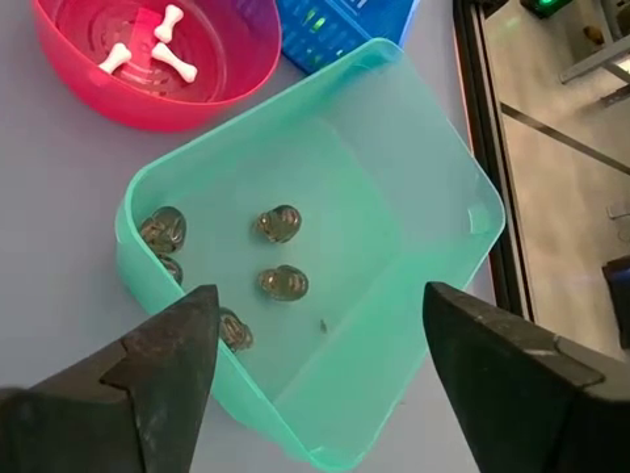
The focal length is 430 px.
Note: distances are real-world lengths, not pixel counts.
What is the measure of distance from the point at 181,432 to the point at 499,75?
254.8 centimetres

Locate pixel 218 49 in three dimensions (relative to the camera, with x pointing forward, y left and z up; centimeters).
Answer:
(24.1, 5.6, 10.7)

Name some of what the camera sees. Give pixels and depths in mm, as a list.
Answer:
- teal bin (436, 237): 281 mm
- pink bin (239, 79): 229 mm

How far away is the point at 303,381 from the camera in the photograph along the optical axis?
8.62 inches

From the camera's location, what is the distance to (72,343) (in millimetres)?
165

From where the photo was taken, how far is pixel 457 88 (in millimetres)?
392

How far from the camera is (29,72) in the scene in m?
0.18

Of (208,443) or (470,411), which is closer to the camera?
(470,411)

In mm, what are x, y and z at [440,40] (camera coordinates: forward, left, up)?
(400, -114, 179)

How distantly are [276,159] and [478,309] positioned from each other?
181 mm

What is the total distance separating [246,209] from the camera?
0.754ft

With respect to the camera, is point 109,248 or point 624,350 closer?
point 109,248

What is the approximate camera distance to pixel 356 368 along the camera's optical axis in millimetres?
208

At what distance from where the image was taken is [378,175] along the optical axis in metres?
0.29

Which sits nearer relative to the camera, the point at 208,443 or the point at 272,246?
the point at 208,443

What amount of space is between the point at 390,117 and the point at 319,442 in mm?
184

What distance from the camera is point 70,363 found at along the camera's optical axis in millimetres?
163

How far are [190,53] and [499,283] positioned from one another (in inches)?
10.83
